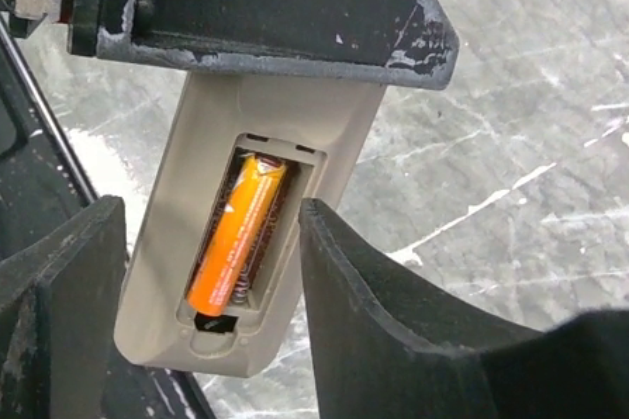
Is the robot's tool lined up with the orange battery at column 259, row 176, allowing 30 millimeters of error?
Yes.

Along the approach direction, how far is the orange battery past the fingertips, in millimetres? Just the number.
6

